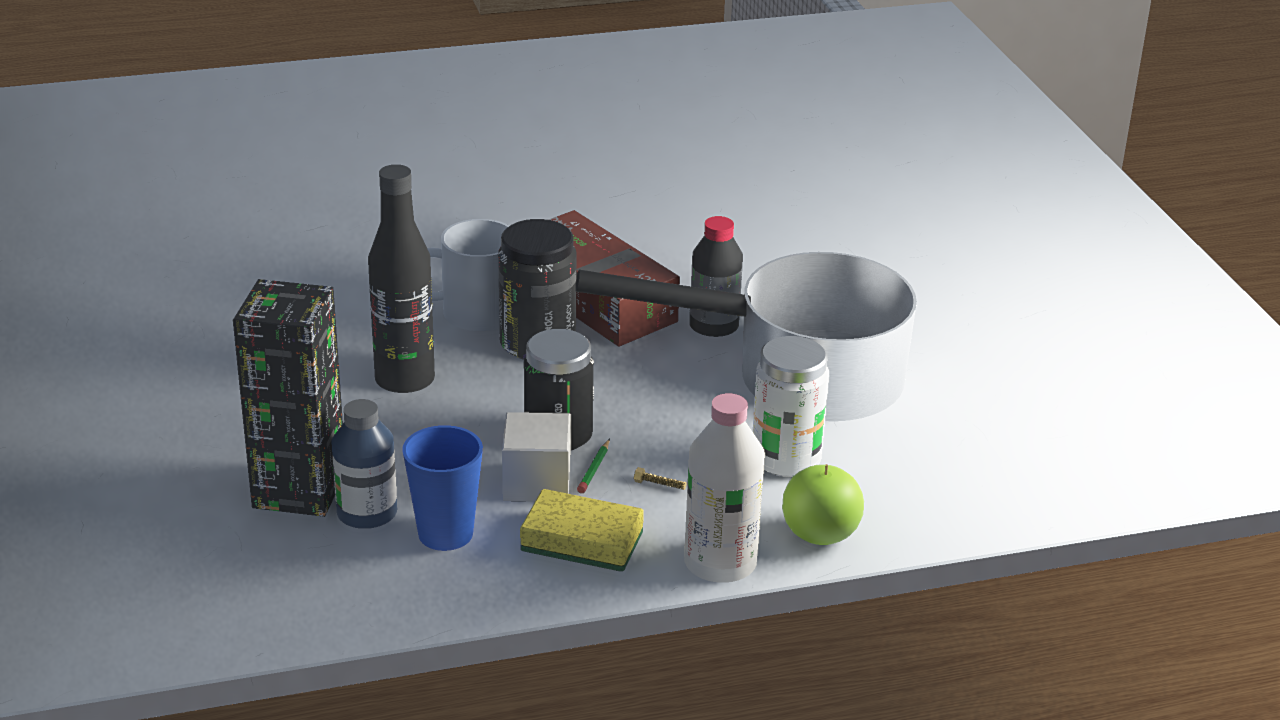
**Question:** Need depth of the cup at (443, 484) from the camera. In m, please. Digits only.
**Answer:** 1.73

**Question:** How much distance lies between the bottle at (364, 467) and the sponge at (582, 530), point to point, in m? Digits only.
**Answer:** 0.20

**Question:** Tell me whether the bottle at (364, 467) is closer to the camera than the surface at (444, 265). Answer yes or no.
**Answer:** Yes

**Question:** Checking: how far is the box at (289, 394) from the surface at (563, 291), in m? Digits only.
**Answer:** 0.36

